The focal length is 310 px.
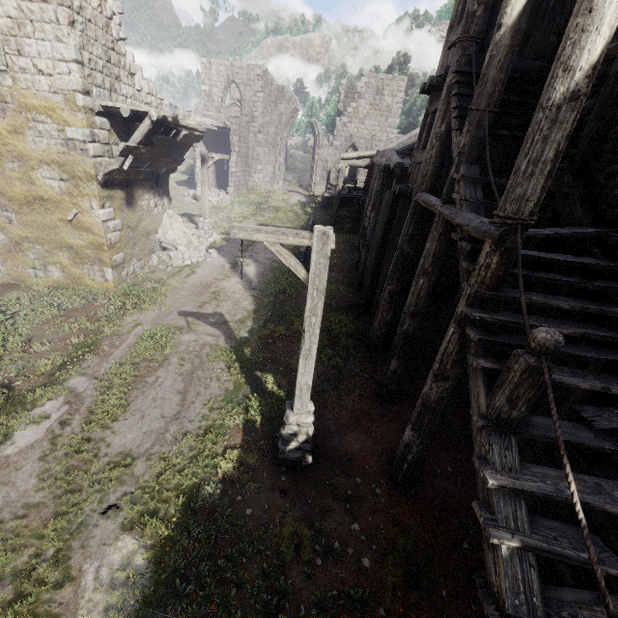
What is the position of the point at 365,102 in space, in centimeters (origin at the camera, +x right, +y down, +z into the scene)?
(537, -1961, 2939)

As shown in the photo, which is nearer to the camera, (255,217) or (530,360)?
(530,360)

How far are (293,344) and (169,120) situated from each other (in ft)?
29.5

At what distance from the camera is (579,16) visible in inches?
126

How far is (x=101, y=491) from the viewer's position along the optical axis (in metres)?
5.43

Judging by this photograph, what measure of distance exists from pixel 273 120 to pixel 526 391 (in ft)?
111

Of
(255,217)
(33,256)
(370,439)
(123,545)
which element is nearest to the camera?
(123,545)

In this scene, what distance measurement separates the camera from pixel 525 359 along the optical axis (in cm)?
319

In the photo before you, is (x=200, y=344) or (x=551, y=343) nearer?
(x=551, y=343)

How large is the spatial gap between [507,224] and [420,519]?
5.20 m

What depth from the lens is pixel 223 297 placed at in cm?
1233

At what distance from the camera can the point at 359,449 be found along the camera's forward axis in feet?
22.8

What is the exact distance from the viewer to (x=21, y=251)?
447 inches

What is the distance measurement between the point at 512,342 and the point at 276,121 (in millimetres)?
33144

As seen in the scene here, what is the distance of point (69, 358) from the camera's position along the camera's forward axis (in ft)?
27.8

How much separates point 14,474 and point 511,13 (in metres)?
11.4

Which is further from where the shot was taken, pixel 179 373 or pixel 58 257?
pixel 58 257

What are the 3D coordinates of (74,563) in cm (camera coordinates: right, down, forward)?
(-341, 371, 450)

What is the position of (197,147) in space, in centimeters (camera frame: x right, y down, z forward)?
(-975, -1413, 2700)

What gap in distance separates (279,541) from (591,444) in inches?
181

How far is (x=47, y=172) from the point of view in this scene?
403 inches

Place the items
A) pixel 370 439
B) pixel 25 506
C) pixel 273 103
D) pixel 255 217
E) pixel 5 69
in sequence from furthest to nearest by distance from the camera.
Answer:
1. pixel 273 103
2. pixel 255 217
3. pixel 5 69
4. pixel 370 439
5. pixel 25 506

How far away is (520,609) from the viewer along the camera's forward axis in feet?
9.23
